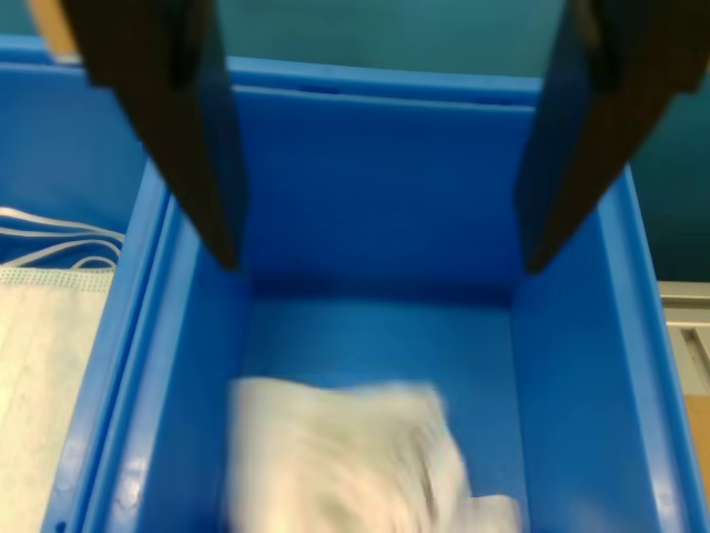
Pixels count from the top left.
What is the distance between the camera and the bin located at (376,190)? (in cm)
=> 30.0 centimetres
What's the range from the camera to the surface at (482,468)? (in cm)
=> 30.3 centimetres
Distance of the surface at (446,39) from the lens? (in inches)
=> 16.2 inches
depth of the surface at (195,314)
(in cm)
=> 22.0 centimetres
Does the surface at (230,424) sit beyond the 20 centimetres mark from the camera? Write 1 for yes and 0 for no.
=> 1
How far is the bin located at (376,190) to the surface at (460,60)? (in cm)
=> 16.4 centimetres
